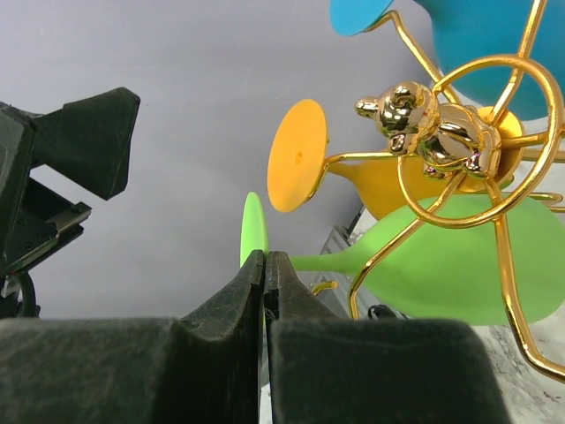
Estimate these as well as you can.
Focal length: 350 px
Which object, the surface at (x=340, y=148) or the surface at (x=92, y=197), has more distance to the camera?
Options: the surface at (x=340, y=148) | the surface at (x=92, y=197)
the surface at (x=340, y=148)

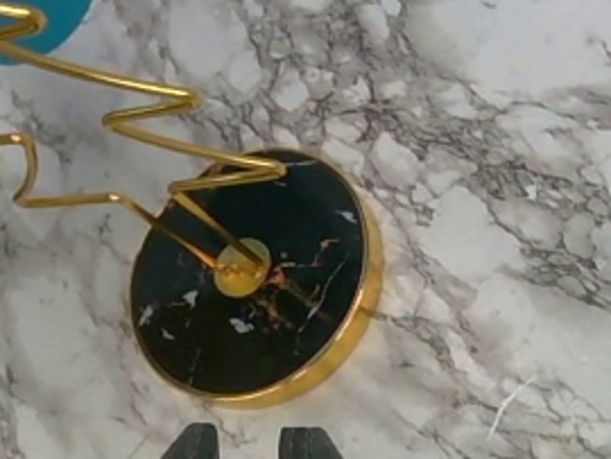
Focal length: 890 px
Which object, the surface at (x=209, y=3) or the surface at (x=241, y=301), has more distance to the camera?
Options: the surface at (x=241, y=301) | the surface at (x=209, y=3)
the surface at (x=209, y=3)

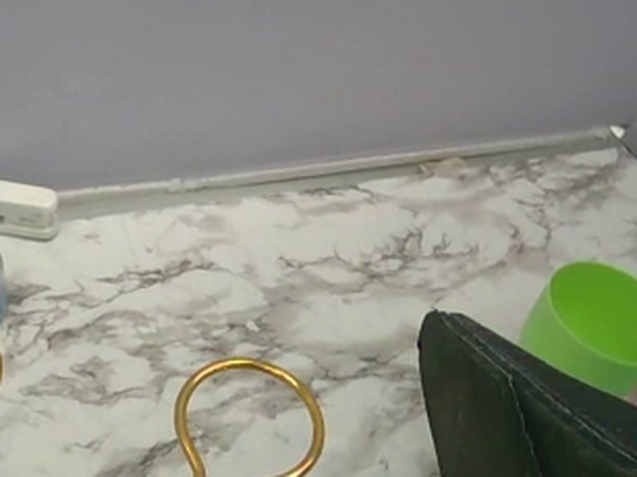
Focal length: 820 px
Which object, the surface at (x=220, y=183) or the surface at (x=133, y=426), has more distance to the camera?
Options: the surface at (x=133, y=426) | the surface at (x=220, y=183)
the surface at (x=220, y=183)

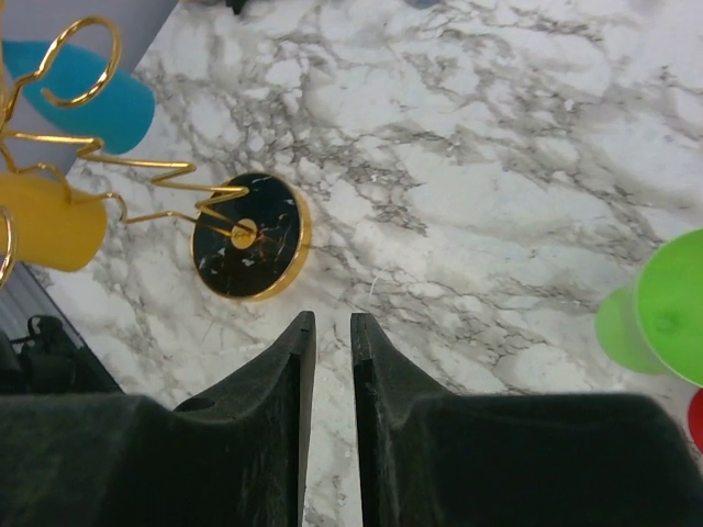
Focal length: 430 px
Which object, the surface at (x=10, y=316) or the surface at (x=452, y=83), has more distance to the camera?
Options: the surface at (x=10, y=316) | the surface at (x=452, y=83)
the surface at (x=10, y=316)

